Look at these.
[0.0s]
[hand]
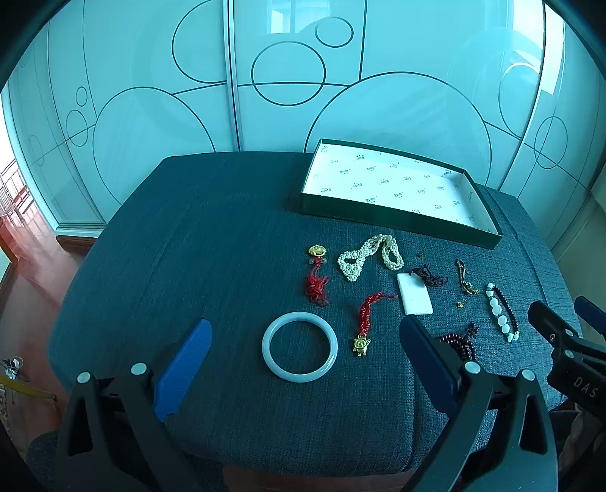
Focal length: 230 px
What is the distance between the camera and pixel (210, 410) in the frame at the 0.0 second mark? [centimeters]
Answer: 15.9 centimeters
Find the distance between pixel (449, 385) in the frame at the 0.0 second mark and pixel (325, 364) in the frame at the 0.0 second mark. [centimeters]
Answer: 14.0 centimeters
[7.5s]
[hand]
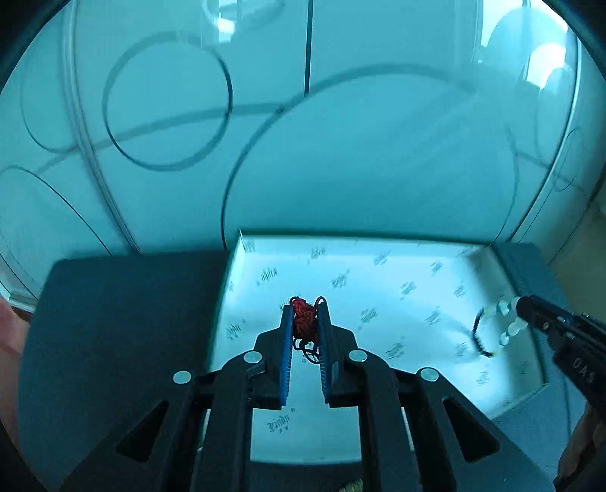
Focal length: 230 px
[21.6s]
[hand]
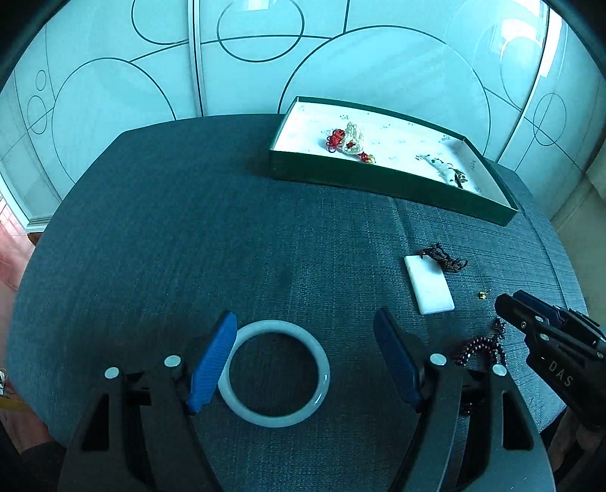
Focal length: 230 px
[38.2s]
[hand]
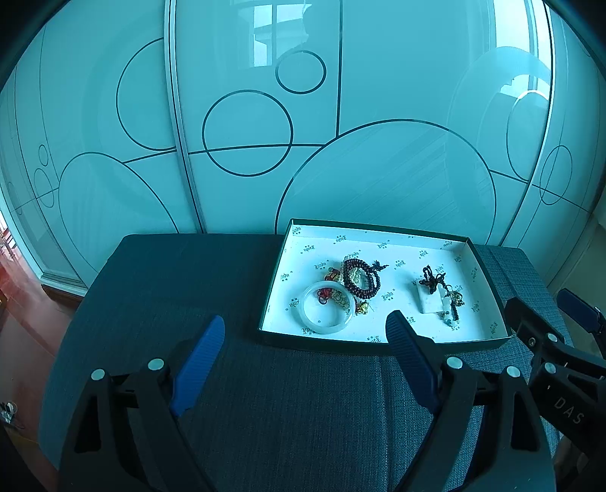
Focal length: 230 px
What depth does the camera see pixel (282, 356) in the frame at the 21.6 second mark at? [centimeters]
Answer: 13.7 centimeters
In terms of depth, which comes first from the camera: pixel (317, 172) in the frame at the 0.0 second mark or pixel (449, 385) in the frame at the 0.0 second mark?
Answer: pixel (449, 385) in the frame at the 0.0 second mark
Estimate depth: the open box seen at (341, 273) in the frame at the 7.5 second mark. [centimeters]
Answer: 25.1 centimeters
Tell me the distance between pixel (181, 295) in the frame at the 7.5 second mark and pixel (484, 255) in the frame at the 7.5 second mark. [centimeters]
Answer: 38.0 centimeters
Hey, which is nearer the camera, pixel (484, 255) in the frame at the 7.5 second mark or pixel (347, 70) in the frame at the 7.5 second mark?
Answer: pixel (347, 70) in the frame at the 7.5 second mark
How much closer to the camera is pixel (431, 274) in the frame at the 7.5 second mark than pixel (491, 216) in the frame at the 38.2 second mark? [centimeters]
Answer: 13.9 centimeters
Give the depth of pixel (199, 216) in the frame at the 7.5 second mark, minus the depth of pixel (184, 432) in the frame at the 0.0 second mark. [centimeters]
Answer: 11.7 centimeters
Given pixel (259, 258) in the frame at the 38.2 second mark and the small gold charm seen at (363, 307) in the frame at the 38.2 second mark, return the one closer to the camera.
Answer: the small gold charm seen at (363, 307) in the frame at the 38.2 second mark
